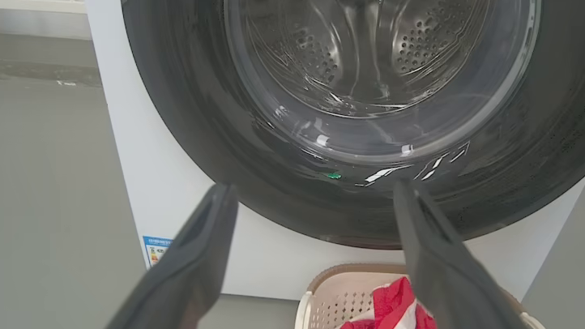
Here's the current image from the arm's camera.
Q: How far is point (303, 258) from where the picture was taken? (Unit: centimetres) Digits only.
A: 60.2
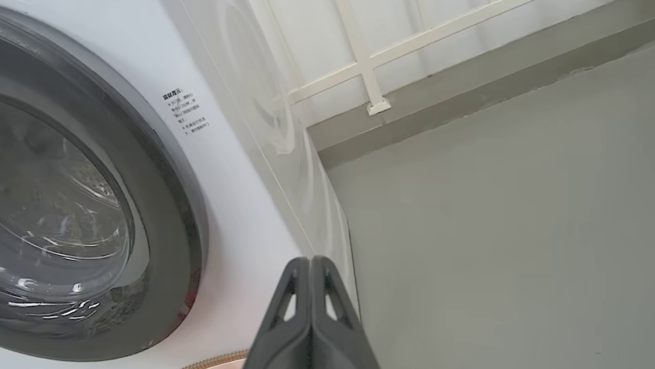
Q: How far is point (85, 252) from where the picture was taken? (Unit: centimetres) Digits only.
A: 54.4
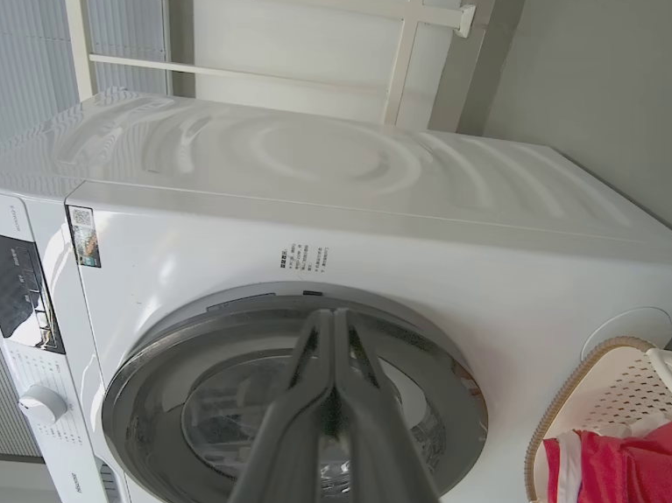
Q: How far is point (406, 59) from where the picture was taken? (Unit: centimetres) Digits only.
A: 118.4
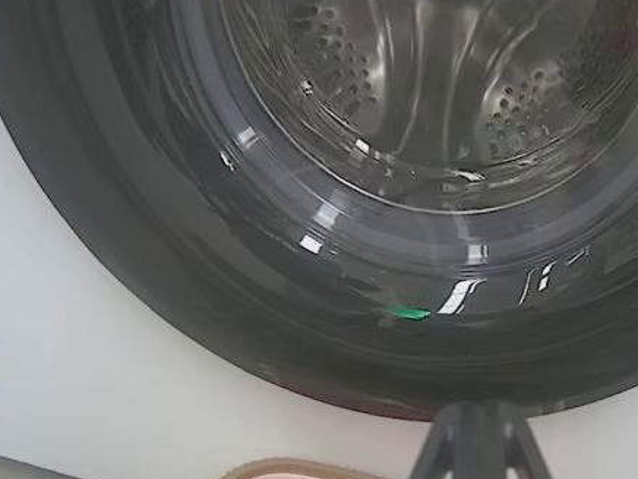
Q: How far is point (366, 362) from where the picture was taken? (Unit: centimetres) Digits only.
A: 48.2
